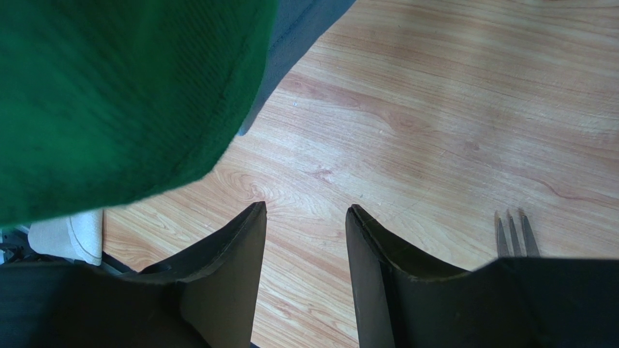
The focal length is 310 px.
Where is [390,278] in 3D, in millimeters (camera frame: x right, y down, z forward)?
(19, 23, 67)

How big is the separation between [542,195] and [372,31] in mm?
156

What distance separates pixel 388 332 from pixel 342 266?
0.662 ft

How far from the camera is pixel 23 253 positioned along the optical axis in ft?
1.48

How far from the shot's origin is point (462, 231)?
22.2 centimetres

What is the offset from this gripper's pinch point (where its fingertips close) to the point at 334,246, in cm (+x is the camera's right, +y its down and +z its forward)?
(2.5, 4.6, 11.5)

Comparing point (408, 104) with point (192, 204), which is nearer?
point (408, 104)

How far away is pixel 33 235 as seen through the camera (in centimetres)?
44.2

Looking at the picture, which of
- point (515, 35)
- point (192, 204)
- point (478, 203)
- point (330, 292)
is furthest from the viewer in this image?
point (192, 204)

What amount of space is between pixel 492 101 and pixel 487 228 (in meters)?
0.09

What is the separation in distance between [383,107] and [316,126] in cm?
5.4

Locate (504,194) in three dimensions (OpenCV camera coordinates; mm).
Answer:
(132, 14, 206)

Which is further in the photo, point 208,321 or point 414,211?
point 414,211

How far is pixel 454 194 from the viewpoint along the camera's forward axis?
8.60 inches

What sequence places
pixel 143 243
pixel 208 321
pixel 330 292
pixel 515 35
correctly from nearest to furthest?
pixel 208 321
pixel 515 35
pixel 330 292
pixel 143 243

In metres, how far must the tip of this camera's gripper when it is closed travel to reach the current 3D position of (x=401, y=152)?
0.11

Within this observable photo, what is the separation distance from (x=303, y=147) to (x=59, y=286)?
226 millimetres

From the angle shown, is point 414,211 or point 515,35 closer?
point 515,35

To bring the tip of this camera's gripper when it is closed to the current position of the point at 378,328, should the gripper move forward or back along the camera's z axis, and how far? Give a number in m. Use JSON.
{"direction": "back", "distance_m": 0.069}

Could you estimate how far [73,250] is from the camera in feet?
1.37

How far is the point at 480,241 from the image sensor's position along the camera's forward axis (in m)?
0.22

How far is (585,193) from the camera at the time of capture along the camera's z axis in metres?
0.19

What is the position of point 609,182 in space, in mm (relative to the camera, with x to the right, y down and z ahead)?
(180, 6, 184)

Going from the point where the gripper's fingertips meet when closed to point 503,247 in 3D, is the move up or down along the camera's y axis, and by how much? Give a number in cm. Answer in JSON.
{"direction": "down", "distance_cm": 3.4}

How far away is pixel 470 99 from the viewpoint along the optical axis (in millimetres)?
202

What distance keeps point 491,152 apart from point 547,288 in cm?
19.9

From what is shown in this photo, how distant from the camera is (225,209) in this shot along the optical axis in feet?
0.99
